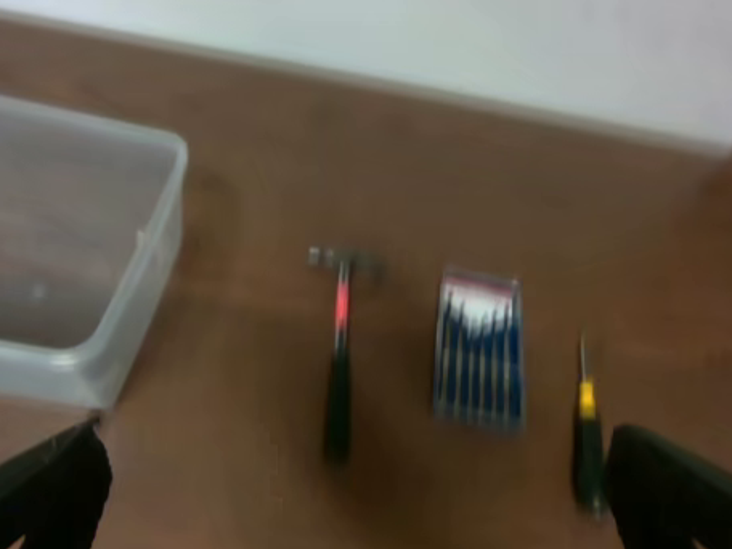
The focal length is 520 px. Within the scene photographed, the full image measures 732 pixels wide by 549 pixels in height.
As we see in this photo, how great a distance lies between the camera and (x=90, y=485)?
0.090 m

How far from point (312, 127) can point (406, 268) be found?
20.2 centimetres

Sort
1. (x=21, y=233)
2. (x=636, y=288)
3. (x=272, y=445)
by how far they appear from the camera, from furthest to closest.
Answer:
(x=636, y=288) → (x=21, y=233) → (x=272, y=445)

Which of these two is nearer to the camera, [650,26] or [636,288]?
[636,288]

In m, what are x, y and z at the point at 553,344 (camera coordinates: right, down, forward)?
(0.159, 0.059, 0.448)

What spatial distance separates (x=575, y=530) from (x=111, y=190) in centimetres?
41.7

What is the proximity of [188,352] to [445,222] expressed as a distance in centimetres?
27.0

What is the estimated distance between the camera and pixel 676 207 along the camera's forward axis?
0.602 metres

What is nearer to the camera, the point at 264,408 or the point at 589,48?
the point at 264,408

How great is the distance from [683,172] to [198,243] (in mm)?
581

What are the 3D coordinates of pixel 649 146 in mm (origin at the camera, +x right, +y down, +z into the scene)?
(360, -163, 669)

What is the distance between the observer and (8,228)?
0.404 m

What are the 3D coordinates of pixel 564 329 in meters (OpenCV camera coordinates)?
(0.173, 0.048, 0.460)

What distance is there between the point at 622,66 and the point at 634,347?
35.4 cm

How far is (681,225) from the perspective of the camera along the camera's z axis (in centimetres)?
58.3

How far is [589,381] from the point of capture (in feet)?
1.409

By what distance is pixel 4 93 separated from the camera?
493 millimetres

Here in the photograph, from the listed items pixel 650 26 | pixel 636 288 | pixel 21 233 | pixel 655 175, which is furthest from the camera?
pixel 655 175

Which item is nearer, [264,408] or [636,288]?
[264,408]

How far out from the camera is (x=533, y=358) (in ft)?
1.428

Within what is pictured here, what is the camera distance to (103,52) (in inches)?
22.20

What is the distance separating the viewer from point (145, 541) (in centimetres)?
29.9

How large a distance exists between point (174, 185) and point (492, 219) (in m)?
0.316
